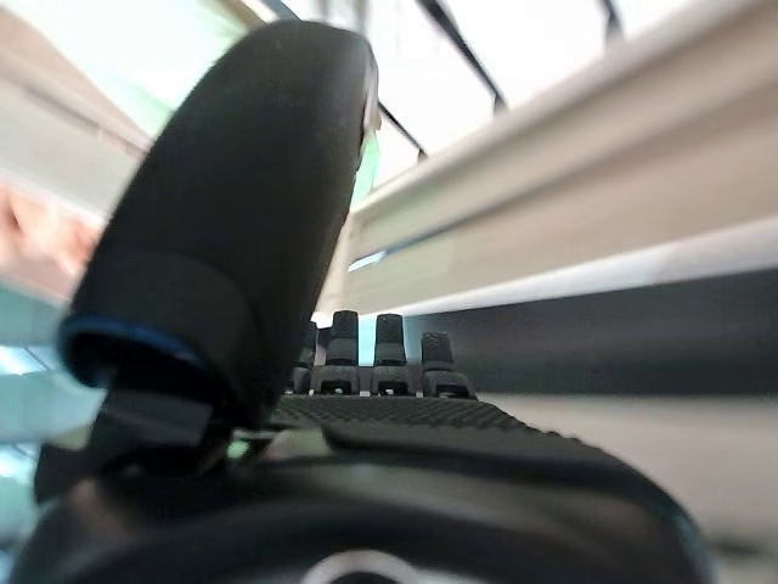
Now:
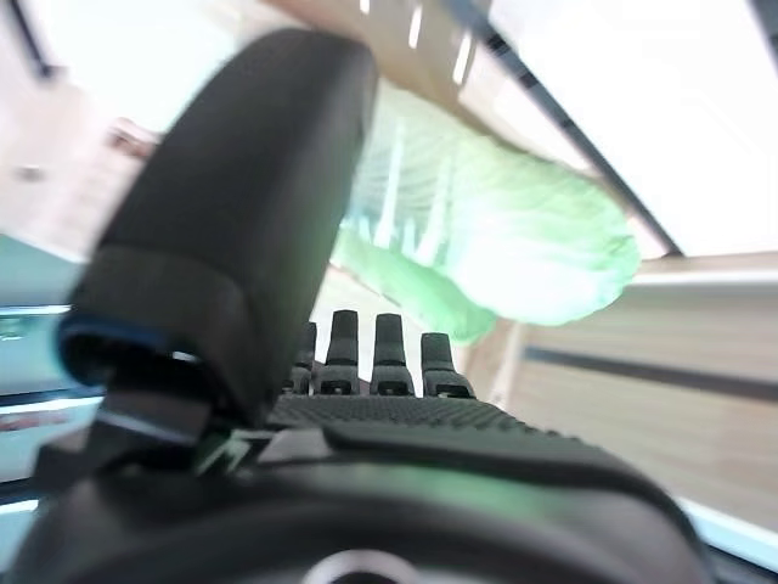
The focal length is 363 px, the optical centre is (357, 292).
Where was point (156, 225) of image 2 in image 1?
on the gripper
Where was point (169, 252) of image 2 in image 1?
on the gripper
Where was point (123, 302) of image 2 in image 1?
on the gripper
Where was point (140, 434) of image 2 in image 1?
on the gripper
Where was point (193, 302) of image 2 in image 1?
on the gripper
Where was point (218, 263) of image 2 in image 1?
on the gripper
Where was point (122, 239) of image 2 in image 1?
on the gripper
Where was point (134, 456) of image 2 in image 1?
on the gripper
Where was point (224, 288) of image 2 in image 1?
on the gripper
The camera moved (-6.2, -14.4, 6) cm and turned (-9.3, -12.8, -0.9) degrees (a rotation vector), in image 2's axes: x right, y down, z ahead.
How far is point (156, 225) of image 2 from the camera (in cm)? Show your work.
Match in image 1: it moves with the camera, so can't triangulate
Depth by eye ≈ 5.4 cm
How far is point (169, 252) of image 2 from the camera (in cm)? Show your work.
Match in image 1: it moves with the camera, so can't triangulate
Depth by eye ≈ 5.2 cm
